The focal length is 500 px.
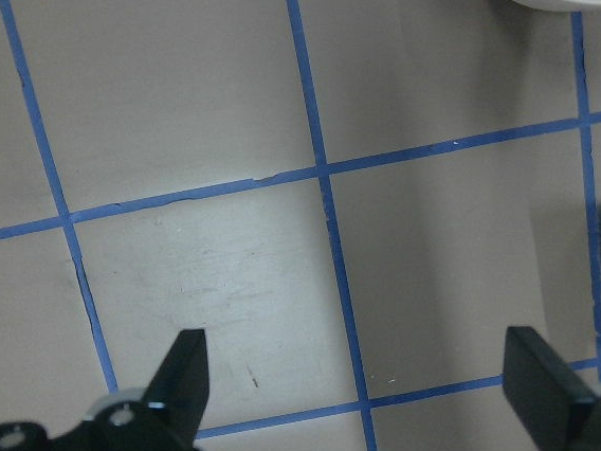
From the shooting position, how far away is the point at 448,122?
1.438ft

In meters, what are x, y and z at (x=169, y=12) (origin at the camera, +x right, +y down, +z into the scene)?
(-0.112, -0.182, 0.424)

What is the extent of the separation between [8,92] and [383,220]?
35.0cm

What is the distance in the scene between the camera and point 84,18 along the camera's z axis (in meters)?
0.426

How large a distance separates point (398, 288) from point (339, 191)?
0.110 m

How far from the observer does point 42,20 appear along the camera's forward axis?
0.427 metres

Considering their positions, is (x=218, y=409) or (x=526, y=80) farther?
(x=218, y=409)

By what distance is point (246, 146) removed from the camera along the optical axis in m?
0.445

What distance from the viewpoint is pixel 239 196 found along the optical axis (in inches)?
17.88

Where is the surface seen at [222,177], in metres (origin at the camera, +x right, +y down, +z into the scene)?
(-0.070, -0.044, 0.451)

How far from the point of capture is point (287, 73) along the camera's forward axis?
1.418 ft

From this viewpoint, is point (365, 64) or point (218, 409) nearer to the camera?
point (365, 64)

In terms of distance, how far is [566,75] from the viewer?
1.406ft

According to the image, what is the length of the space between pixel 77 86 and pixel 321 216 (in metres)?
0.242

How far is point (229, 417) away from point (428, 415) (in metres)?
0.199

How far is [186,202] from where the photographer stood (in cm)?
45.6

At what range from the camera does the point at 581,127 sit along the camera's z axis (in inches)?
17.19

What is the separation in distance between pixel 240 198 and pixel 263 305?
0.105 m

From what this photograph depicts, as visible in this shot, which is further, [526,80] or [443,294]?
[443,294]

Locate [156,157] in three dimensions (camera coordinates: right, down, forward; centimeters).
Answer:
(-12.9, -6.1, 44.8)

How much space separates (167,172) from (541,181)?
13.44 inches
